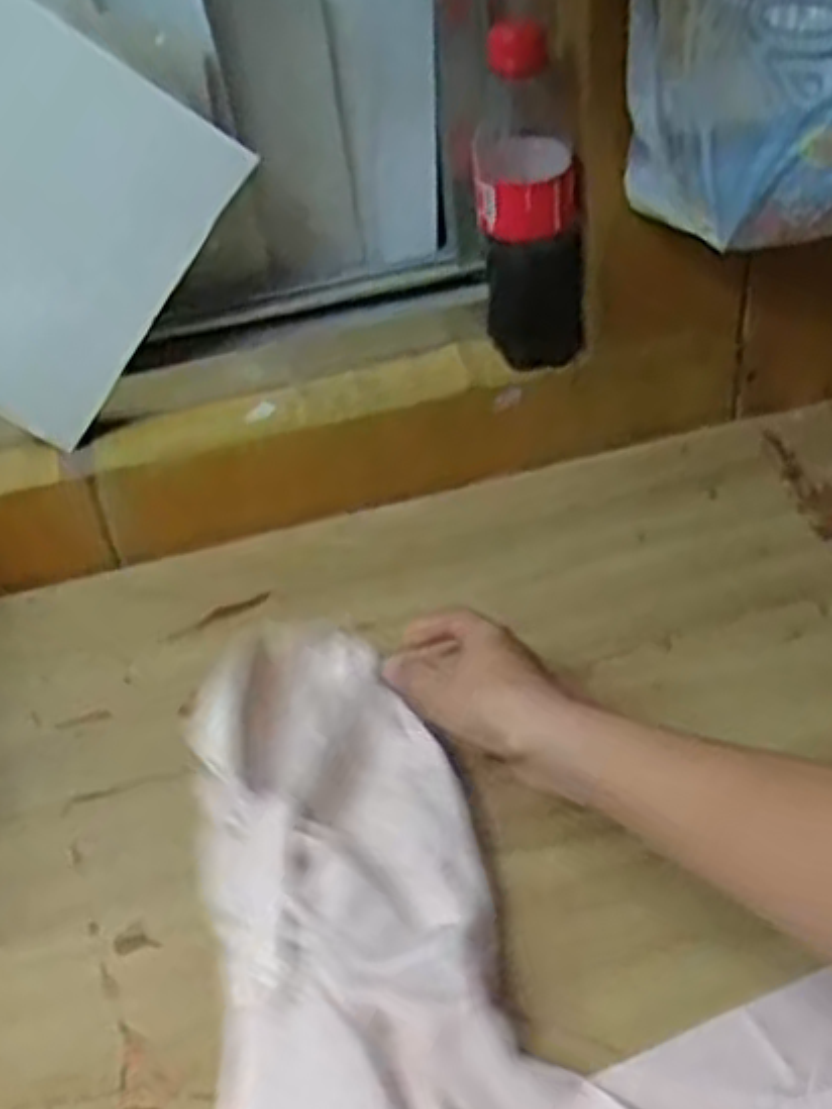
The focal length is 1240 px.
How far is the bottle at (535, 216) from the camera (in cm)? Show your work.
Opposite edges: (519, 18), (533, 371)
Actual span: about 20.0 cm
Apparent span = sqrt((533 - 519)^2 + (371 - 18)^2) = 353 px
Distance from the camera = focal length * actual span / apparent span = 1240 * 20.0 / 353 = 70.3 cm
